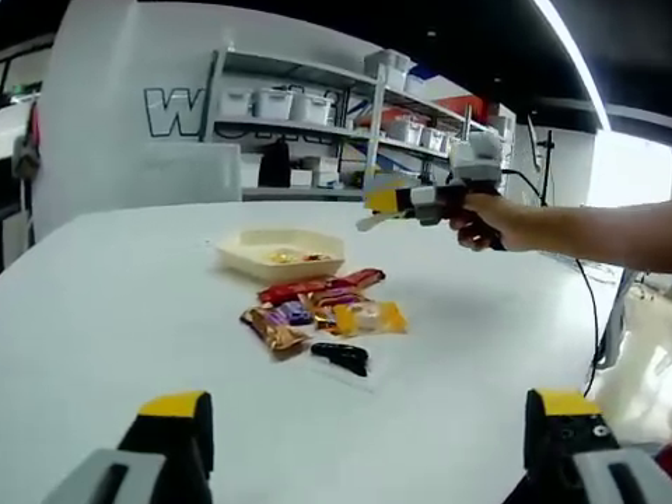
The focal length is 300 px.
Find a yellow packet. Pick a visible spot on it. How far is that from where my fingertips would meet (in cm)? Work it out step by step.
Where the fingertips would meet: pixel (359, 379), depth: about 12.4 cm
Yellow packet: pixel (364, 317), depth: about 30.1 cm
Forward = object depth - fingertip depth = 30.1 - 12.4 = 17.7 cm
Right of the fingertips: about 0.2 cm
Down from the fingertips: about 0.3 cm
Distance = sqrt(forward^2 + right^2 + down^2) = sqrt(17.7^2 + 0.2^2 + 0.3^2) = 17.7 cm
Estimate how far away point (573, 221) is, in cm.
28.5
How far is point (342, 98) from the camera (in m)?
2.748
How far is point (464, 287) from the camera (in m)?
0.457
